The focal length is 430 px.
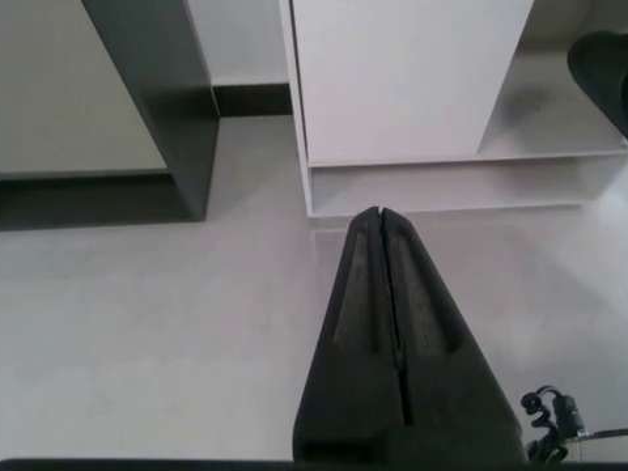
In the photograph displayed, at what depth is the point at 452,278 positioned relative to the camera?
0.643m

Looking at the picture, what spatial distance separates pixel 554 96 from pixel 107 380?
0.766 metres

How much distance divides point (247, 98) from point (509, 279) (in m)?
0.564

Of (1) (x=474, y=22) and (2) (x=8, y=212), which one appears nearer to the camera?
(1) (x=474, y=22)

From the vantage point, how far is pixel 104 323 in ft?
2.084

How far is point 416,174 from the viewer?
0.714m

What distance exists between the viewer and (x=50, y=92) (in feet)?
1.612

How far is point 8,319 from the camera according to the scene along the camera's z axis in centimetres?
64.8

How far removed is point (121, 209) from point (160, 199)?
64mm

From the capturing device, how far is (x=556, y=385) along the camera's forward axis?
0.546 metres

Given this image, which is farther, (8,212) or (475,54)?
(8,212)

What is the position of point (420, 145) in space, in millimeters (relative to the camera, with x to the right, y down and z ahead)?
(144, -120, 566)

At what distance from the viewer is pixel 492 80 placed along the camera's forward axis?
479 mm

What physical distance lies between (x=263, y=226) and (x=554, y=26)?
1.888 feet

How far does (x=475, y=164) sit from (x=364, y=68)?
0.337m

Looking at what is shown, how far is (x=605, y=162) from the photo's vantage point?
0.629m

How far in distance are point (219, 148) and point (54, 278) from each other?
1.122 ft

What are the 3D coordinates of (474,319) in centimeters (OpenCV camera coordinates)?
(23.4, 12.3, 60.4)

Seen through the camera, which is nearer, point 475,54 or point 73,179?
point 475,54

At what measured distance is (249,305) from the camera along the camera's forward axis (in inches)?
25.02

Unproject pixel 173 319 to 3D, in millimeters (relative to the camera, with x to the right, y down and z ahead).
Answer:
(-202, 123, 632)
